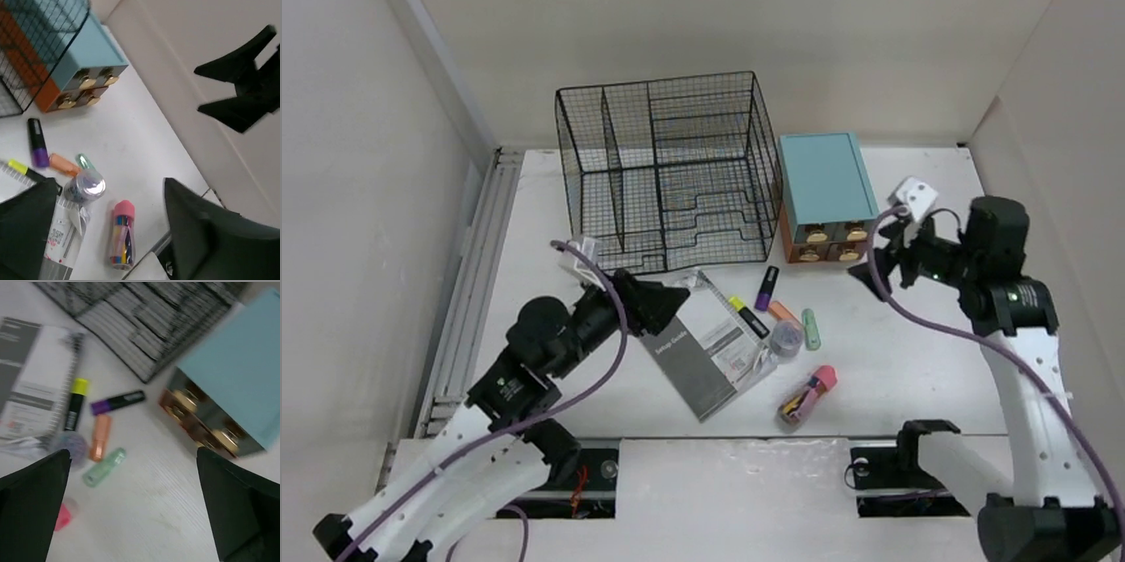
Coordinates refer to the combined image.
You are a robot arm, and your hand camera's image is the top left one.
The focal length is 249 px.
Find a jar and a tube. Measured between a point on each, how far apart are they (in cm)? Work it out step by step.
Jar: pixel (84, 187), depth ≈ 43.7 cm
Tube: pixel (122, 233), depth ≈ 44.7 cm
Gap across the image ≈ 10.9 cm
Depth gap = 44.7 − 43.7 = 1.0 cm
Total distance = √(gap across the image² + depth gap²) = √(10.9² + 1.0²) = 10.9 cm
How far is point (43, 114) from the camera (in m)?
0.519
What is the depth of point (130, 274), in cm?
46.8
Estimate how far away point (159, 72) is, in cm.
85.8
